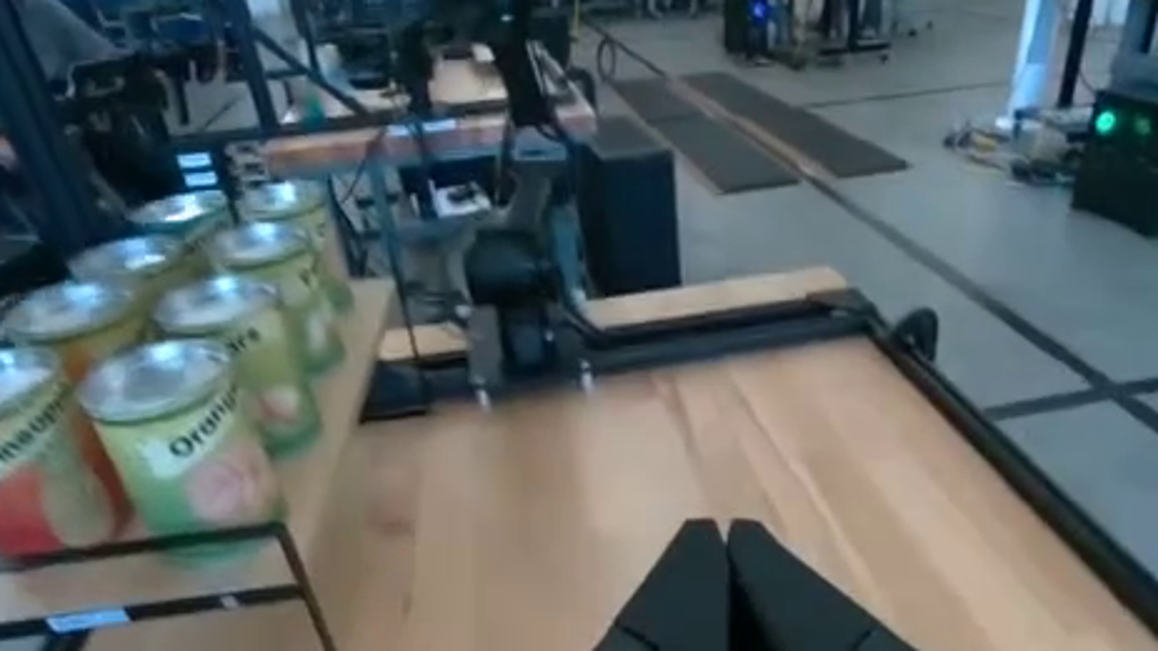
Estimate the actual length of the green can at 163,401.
9.9 centimeters

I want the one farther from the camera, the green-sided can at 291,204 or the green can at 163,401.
the green-sided can

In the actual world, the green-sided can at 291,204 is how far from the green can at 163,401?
28.4 centimeters

